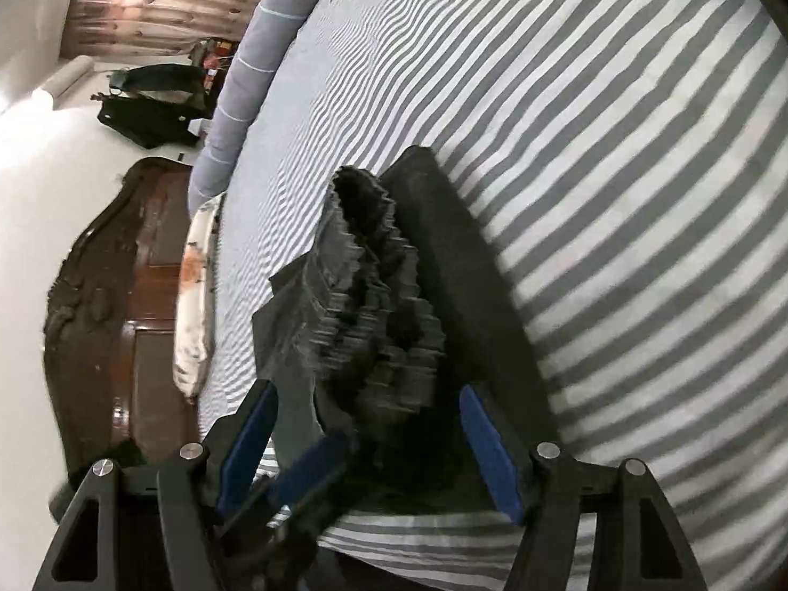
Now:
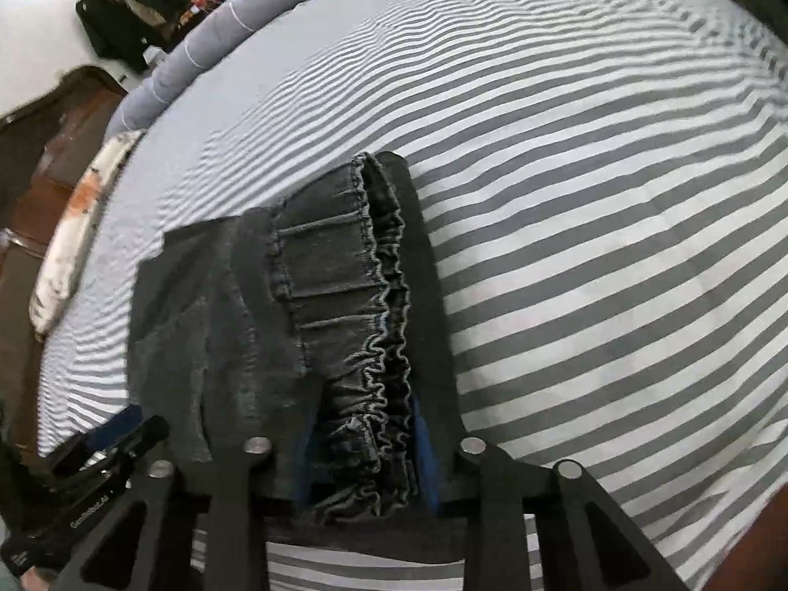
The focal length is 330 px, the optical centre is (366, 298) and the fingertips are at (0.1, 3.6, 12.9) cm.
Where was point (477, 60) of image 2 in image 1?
[457, 20]
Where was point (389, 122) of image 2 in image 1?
[410, 115]
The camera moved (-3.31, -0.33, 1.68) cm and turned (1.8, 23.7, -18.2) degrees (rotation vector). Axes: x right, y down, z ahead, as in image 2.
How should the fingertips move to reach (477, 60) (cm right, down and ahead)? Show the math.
Same point in image 1: (457, 20)
Lens distortion: too large to triangulate
Depth by eye ≈ 19.2 cm
Right of the camera ≈ 8.5 cm
Down from the camera ≈ -18.2 cm
From the fingertips = (right, down, depth) − fingertips = (8.5, -18.2, 19.2) − (0.1, 3.6, 12.9) = (8.4, -21.8, 6.3) cm
Would the fingertips close on that exact spot? no
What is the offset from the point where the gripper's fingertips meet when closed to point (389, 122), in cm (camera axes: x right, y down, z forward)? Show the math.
Same point in image 1: (410, 115)
Lens distortion: too large to triangulate
Depth by eye ≈ 20.9 cm
Right of the camera ≈ 1.7 cm
Down from the camera ≈ -12.5 cm
From the fingertips = (right, down, depth) − fingertips = (1.7, -12.5, 20.9) − (0.1, 3.6, 12.9) = (1.6, -16.1, 8.0) cm
Would the fingertips close on that exact spot? no
